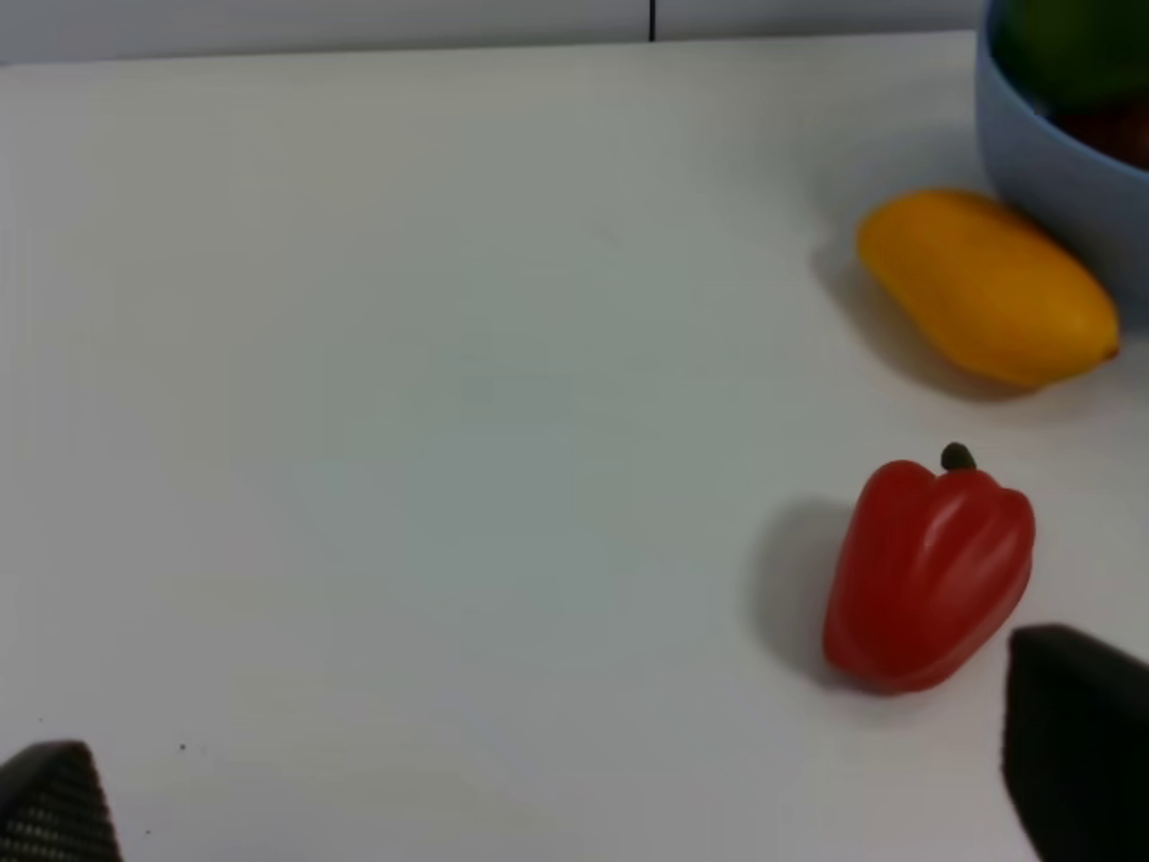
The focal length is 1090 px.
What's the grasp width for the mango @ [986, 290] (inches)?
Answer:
2.3 inches
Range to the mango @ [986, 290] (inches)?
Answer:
15.6 inches
